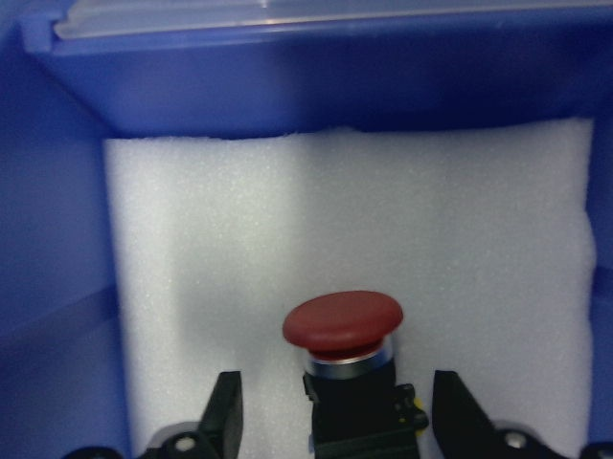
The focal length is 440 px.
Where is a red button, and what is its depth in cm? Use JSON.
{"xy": [346, 324], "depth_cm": 13.2}
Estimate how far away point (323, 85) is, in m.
0.139
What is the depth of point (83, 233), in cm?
14.8
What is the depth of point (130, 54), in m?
0.123
